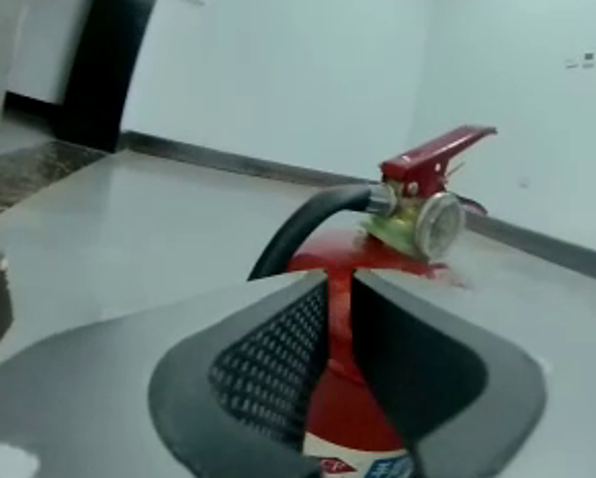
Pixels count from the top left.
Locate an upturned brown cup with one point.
not in this picture

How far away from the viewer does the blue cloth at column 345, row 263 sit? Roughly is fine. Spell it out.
not in the image

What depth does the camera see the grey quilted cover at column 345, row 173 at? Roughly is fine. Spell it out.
not in this picture

